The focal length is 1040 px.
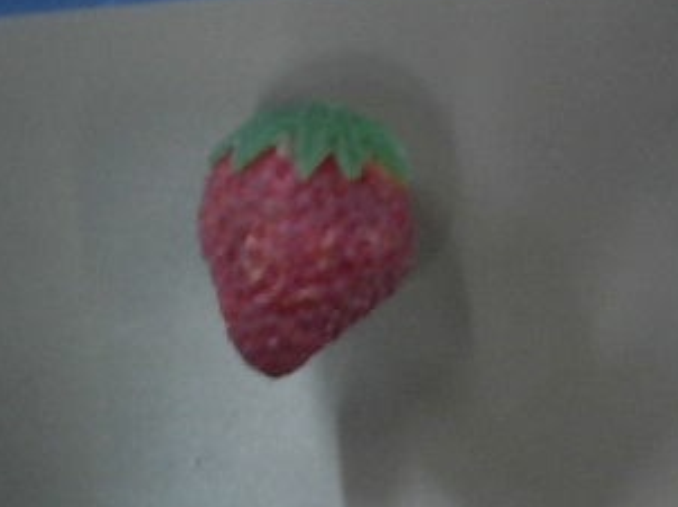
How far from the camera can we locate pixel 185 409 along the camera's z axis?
0.571ft

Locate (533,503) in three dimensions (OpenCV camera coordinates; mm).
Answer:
(32, 42, 172)

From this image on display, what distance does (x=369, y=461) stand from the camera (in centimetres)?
17.3

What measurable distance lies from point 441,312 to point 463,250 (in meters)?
0.011

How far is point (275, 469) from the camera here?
0.175 metres

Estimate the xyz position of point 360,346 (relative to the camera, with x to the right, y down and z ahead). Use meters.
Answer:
(0.003, 0.015, 0.170)

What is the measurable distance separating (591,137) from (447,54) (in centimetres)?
2.6

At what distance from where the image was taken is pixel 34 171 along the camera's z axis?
6.68 inches

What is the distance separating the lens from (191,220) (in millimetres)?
169

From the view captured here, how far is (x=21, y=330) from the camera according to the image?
17.4cm

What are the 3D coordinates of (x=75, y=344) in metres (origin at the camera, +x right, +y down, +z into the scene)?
(-0.044, 0.015, 0.174)

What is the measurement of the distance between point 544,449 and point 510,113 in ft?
0.180

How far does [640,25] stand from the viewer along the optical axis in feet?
0.523

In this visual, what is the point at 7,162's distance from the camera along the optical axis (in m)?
0.170

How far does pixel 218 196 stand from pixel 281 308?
1.9 cm

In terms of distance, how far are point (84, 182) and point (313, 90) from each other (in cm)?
4.0

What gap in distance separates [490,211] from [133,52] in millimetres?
62

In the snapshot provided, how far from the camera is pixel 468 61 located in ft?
0.532
